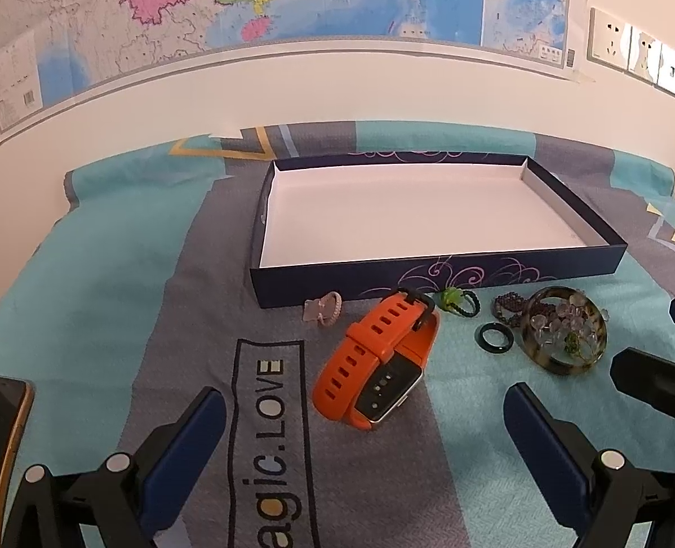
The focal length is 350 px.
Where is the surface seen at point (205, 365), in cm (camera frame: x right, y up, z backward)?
(-7.7, -5.2, -18.6)

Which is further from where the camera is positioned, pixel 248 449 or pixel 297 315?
pixel 297 315

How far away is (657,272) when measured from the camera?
0.760 feet

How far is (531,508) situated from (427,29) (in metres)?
0.466

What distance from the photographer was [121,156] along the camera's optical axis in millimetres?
400

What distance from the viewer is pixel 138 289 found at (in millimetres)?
242

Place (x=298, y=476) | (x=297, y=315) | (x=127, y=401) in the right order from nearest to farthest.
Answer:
(x=298, y=476) → (x=127, y=401) → (x=297, y=315)

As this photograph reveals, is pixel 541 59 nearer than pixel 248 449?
No

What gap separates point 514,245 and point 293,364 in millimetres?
205

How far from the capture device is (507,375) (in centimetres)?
17.2

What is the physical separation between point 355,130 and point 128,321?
0.329 meters

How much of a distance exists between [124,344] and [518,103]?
1.703ft

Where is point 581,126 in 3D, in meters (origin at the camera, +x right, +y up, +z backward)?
(0.368, 0.235, -0.401)

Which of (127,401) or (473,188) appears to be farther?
(473,188)

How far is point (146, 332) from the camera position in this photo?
0.678ft

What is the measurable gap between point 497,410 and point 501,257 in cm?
10.1

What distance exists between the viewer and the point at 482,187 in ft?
1.141

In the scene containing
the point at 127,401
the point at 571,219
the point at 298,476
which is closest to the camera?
the point at 298,476

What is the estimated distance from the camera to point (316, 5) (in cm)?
31.8

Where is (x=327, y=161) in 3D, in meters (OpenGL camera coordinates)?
(-0.011, 0.118, -0.350)

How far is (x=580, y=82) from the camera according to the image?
35.9 cm

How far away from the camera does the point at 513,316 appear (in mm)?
204

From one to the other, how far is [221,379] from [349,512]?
0.099 metres
